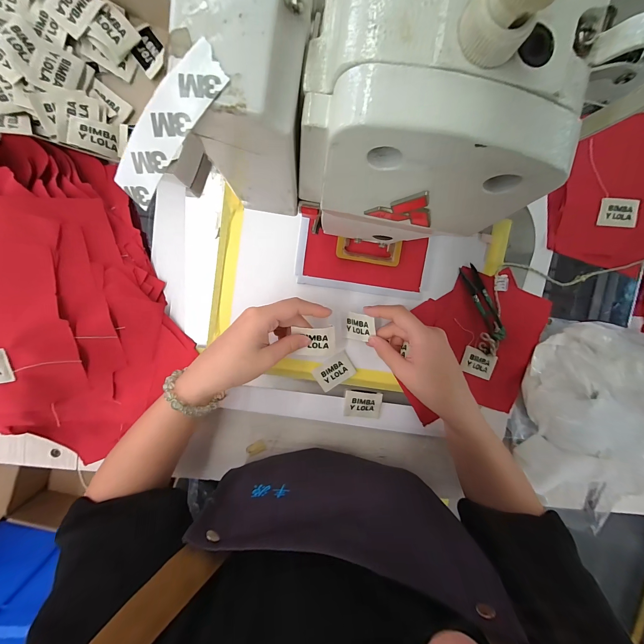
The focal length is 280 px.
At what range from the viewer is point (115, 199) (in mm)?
312

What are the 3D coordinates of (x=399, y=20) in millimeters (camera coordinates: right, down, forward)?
(24, -95, 87)

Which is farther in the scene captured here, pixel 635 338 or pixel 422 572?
pixel 635 338

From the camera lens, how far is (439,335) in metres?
0.286

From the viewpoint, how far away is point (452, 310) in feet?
1.200

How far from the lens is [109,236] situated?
0.305m

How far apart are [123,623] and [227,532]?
0.076m

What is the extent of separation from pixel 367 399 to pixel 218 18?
1.165 feet

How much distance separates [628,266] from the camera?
14.61 inches

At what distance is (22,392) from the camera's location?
0.281 metres

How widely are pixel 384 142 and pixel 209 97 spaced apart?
6.2cm

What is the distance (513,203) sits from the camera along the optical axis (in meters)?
0.126

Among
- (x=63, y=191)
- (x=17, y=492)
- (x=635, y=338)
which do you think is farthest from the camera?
(x=17, y=492)

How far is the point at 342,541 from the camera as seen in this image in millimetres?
232

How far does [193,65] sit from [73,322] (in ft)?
0.996

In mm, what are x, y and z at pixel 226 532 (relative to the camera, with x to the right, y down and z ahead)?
(-81, 178, 235)

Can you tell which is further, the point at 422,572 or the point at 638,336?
the point at 638,336

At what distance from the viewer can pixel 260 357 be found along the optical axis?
0.264m

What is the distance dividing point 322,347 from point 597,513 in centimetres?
41.7

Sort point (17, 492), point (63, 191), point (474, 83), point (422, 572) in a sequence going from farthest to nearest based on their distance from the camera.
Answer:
point (17, 492), point (63, 191), point (422, 572), point (474, 83)

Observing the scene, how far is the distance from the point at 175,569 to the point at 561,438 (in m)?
0.474

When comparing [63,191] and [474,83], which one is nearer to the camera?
[474,83]

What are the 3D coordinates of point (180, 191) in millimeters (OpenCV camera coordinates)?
(-165, -153, 323)
